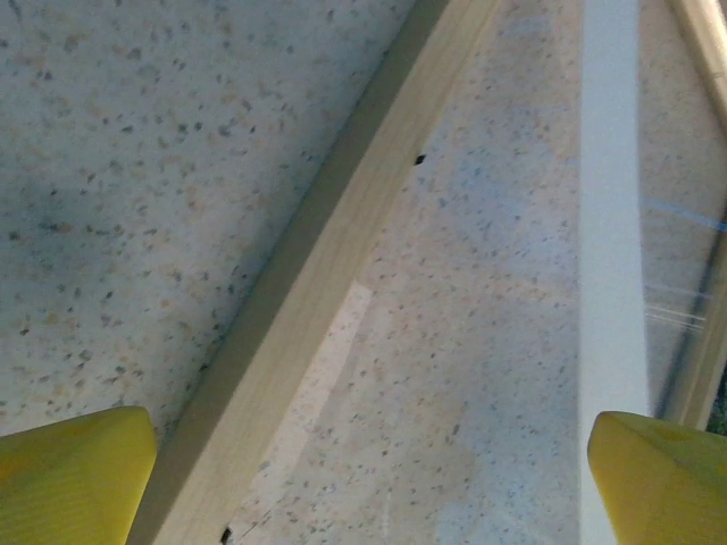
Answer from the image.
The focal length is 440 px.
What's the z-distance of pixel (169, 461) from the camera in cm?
13.1
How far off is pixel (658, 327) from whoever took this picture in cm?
31.6
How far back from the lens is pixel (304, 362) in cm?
14.8
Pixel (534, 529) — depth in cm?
25.2
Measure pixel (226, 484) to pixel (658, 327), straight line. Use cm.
31.4
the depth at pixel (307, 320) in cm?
14.7
